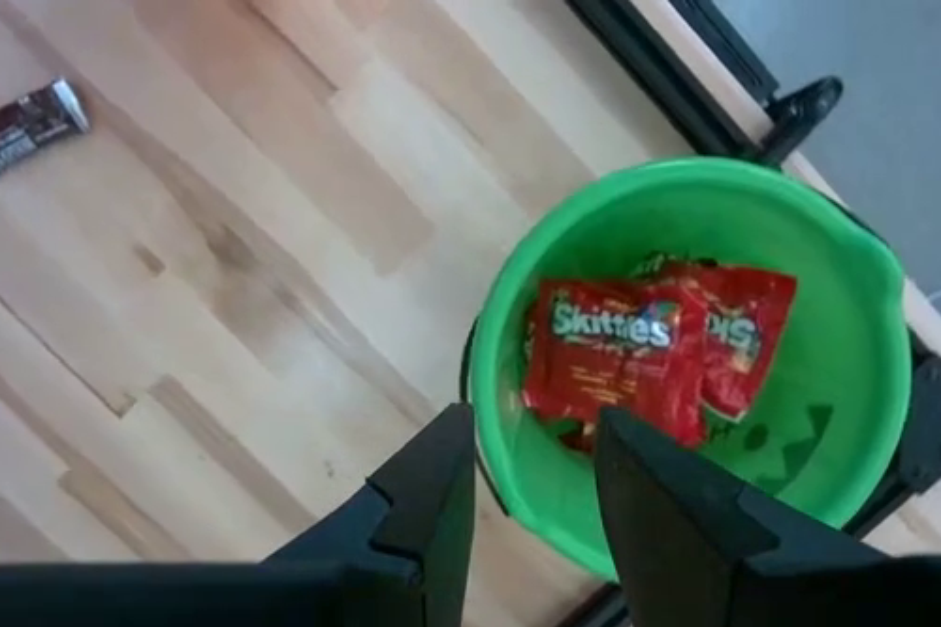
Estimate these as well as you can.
### What is the current distance between the fingertips and the green plastic bucket near (x=872, y=375)? (Unit: inches) No need to be exact. Format: JSON
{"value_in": 8}

